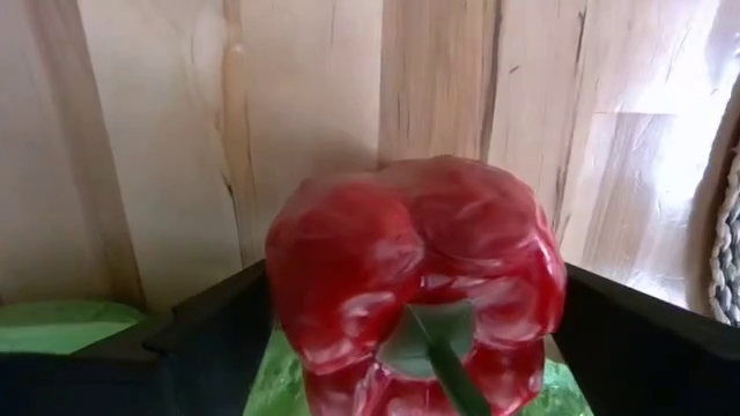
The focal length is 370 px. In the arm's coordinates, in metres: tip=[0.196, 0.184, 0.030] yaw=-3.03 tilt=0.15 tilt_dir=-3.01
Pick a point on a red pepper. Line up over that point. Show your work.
Red pepper: at (412, 243)
Where the gripper would land: (412, 270)
Error right in the image ~ -0.009 m
Error up in the image ~ 0.024 m
Image right, in the arm's axes = (cos(yaw), sin(yaw)) = (cos(-3.03), sin(-3.03)) = (-0.994, -0.111)
Image up, in the arm's axes = (-sin(yaw), cos(yaw)) = (0.111, -0.994)
Move = error right * image right + error up * image up = -0.009 * (-0.994, -0.111) + 0.024 * (0.111, -0.994) = (0.012, -0.023) m
New position = tip + move = (0.196, 0.184) + (0.012, -0.023) = (0.208, 0.161) m
Length of the move = sqrt(0.012**2 + (-0.023)**2) = 0.026 m
Lined up before the move (within 0.02 m)? 0.026 >= 0.02, so no
